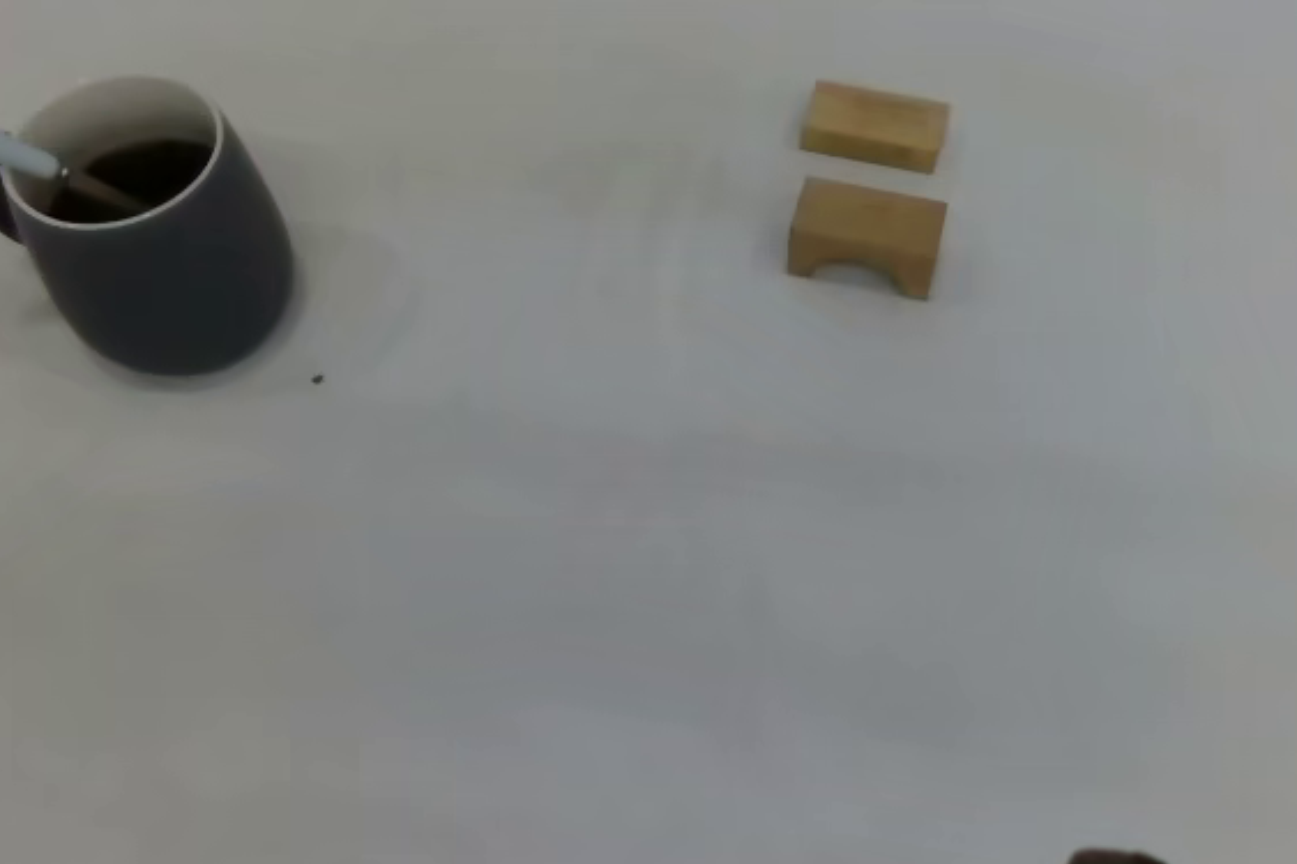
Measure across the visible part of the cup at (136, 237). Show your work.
True span ≈ 9.3 cm
Edges: (54, 300), (247, 154)
Apparent span = sqrt((247 - 54)^2 + (300 - 154)^2) = 242 px
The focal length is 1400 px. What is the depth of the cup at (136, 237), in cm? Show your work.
Distance = focal length * true span / apparent span = 1400 * 9.3 / 242 = 53.8 cm
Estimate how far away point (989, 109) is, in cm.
64.3
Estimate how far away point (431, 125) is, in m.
0.63
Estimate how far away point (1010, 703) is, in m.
0.51
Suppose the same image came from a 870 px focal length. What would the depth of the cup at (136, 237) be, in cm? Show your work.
Distance = focal length * true span / apparent span = 870 * 9.3 / 242 = 33.4 cm
